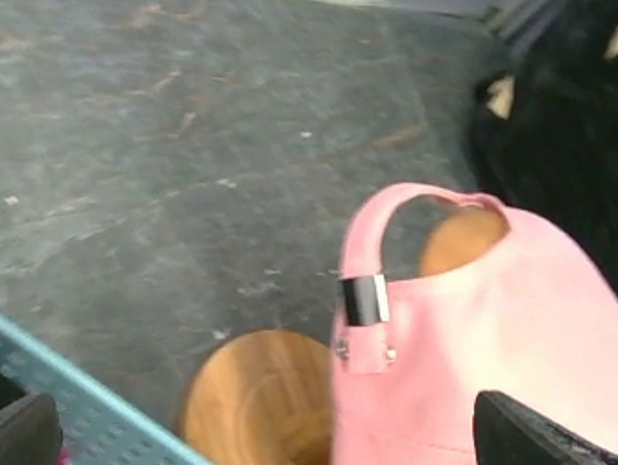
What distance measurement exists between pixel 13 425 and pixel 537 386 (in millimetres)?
220

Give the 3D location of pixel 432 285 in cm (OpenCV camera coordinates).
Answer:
(5.0, 2.2, 29.4)

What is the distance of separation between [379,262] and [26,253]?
0.242 m

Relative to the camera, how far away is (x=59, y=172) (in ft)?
1.569

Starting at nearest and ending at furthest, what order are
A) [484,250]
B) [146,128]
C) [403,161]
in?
[484,250]
[146,128]
[403,161]

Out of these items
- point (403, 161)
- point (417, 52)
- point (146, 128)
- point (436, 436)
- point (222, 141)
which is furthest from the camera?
point (417, 52)

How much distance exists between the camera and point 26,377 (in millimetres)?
338

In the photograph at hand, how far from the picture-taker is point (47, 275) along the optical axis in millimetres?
436

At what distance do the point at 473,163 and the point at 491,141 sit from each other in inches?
2.05

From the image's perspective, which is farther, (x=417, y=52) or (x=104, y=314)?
(x=417, y=52)

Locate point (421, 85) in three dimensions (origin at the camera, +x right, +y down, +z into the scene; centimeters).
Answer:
(11.5, -14.9, 77.0)

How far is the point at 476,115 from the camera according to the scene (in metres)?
0.741

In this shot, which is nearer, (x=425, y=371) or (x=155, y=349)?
(x=425, y=371)

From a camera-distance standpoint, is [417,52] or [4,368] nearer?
[4,368]

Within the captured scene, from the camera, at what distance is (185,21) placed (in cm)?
61.9

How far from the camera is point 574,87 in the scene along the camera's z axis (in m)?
0.633

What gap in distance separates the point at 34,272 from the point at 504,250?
0.280 meters

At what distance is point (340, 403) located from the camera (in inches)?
11.95

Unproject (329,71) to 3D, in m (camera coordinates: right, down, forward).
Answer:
(0.018, -0.149, 0.695)

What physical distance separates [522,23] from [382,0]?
0.224 m

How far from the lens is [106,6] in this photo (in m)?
0.576

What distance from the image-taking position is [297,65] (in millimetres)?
673

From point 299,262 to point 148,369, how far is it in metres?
0.161
